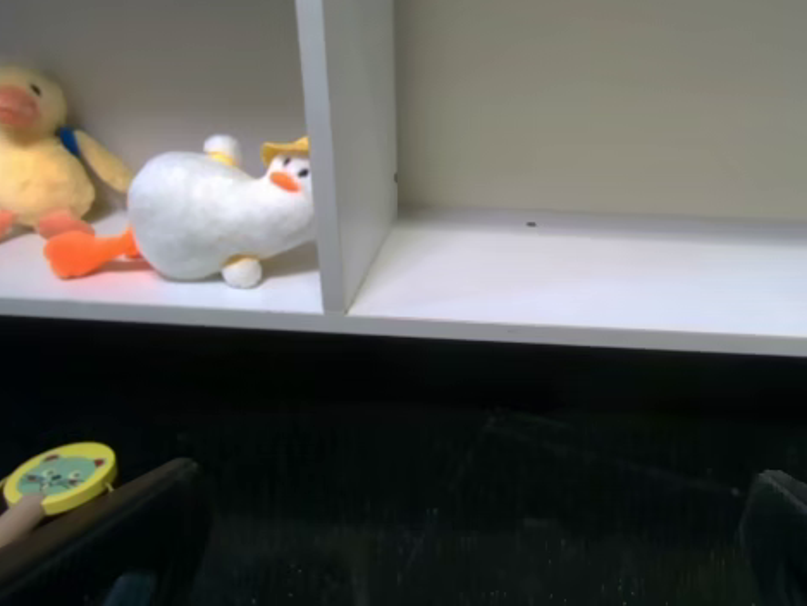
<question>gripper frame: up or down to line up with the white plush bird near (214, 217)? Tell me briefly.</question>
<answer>Shift down.</answer>
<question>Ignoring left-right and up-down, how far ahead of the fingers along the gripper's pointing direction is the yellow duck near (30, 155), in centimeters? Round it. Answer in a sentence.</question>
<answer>The yellow duck near (30, 155) lies ahead of the gripper tips, along the gripper axis, by 30 cm.</answer>
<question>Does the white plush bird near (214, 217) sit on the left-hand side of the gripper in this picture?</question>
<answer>yes</answer>
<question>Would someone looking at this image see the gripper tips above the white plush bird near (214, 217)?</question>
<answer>No.</answer>
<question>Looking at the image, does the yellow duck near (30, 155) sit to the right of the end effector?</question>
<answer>no</answer>
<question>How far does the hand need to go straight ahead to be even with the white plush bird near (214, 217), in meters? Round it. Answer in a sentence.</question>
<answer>The fingertips would come level with the white plush bird near (214, 217) after a forward move of 0.22 m.</answer>
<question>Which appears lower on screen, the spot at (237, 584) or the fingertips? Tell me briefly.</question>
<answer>The spot at (237, 584) is lower in the camera image.</answer>
